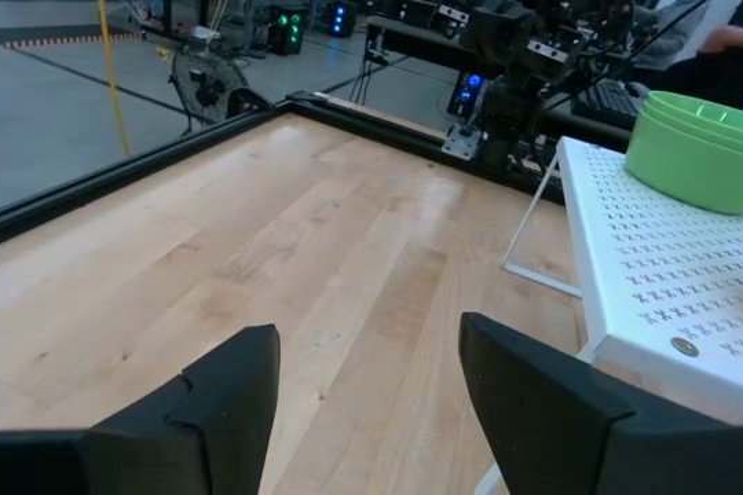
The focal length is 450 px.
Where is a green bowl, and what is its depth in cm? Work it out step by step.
Position in the image: (701, 172)
Edges: (680, 200), (705, 140)
Apparent span = sqrt((705 - 680)^2 + (200 - 140)^2) = 65 px
Physical span: about 4.6 cm
Depth = focal length * physical span / apparent span = 450 * 4.6 / 65 = 31.8 cm
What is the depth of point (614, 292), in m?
0.201
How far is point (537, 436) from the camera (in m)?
0.073
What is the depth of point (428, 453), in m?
0.297
